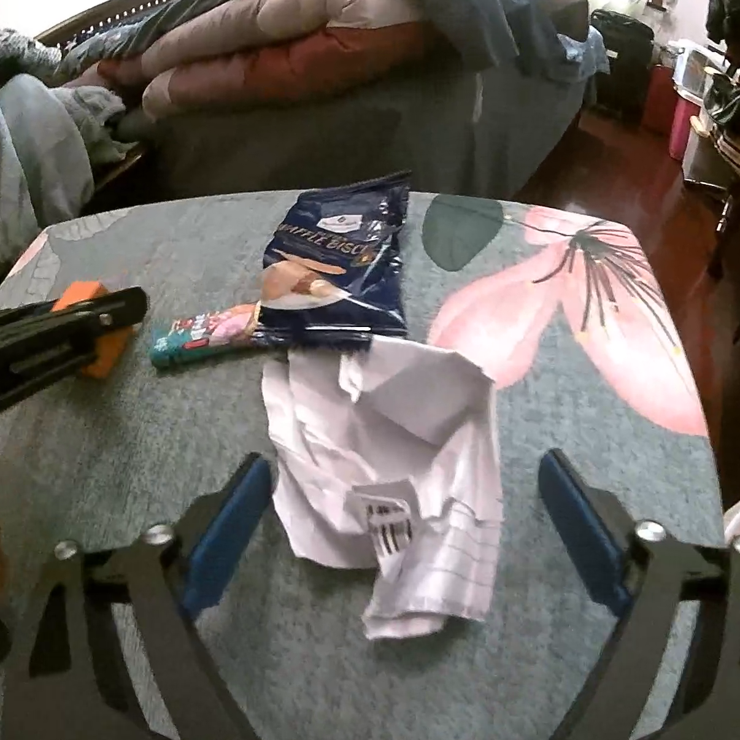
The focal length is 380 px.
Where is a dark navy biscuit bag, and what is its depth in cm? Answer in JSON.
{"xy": [332, 264], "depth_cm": 15.5}
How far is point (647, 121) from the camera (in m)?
1.694
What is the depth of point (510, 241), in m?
0.197
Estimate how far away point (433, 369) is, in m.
0.109
